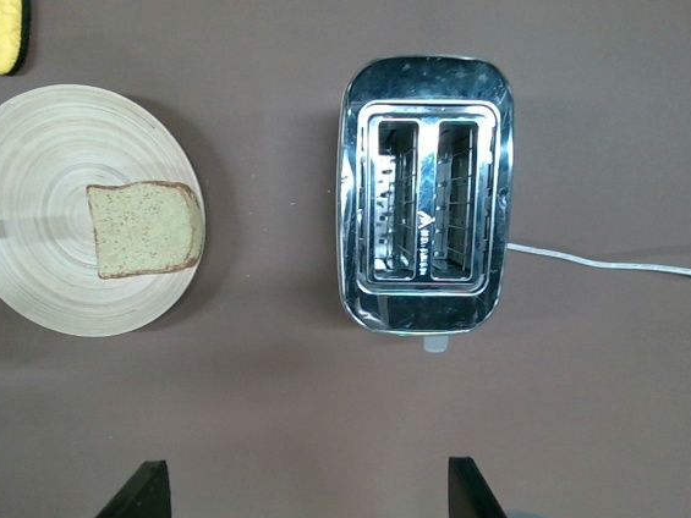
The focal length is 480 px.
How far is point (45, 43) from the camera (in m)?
0.573
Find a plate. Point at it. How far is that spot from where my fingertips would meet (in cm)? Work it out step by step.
Where the fingertips would meet: at (309, 467), depth ≈ 16.4 cm
Plate: at (56, 139), depth ≈ 57.0 cm
Forward = object depth - fingertip depth = 57.0 - 16.4 = 40.6 cm
Right of the fingertips ≈ -33.4 cm
Down from the fingertips ≈ -24.9 cm
Distance = sqrt(forward^2 + right^2 + down^2) = sqrt(40.6^2 + (-33.4)^2 + (-24.9)^2) = 58.2 cm
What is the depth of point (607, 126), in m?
0.573
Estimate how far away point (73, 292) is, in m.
0.606
